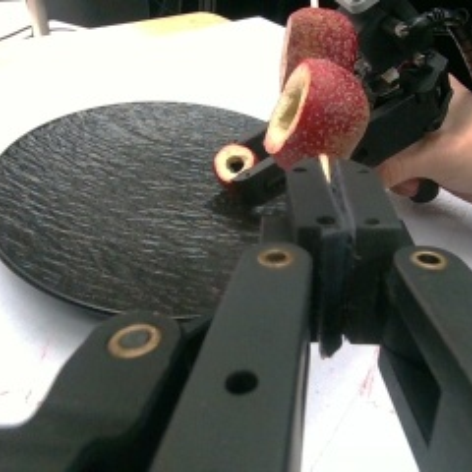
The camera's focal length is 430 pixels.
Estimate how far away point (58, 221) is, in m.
0.226
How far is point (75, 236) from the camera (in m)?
0.220
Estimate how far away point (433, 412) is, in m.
0.072
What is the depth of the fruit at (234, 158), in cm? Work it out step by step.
Physical size ≈ 2.6 cm
Edge pixels: (215, 174), (247, 148)
Apparent size = √((247 - 215)² + (174 - 148)²) = 41 px
Distance from the camera = focal length · physical size / apparent size = 430 · 2.6 / 41 = 27.3 cm
